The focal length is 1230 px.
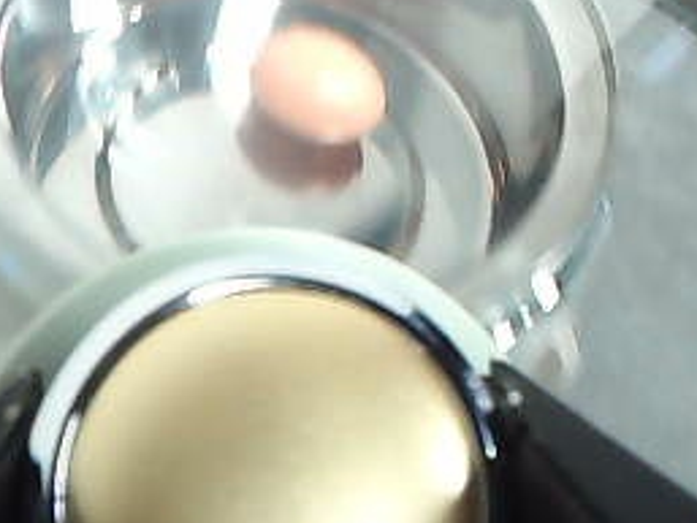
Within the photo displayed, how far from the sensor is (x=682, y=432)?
508 millimetres

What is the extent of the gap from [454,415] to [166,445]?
0.083ft

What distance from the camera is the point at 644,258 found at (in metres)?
0.525

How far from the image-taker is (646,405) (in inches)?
20.08

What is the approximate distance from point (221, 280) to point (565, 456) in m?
0.033

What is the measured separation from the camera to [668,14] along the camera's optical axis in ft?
0.610

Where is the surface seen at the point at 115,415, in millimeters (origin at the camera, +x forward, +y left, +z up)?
(106, 20, -13)

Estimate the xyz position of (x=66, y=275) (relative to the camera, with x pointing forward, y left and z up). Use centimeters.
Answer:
(18.8, 4.3, -0.2)

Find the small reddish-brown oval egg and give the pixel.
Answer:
(315, 88)

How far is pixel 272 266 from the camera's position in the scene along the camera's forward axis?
0.369 ft

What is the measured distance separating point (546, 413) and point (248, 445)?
30 millimetres

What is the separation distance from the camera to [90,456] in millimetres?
106

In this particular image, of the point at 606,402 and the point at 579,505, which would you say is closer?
the point at 579,505

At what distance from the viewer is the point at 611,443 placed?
0.112 m

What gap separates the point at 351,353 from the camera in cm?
10.9
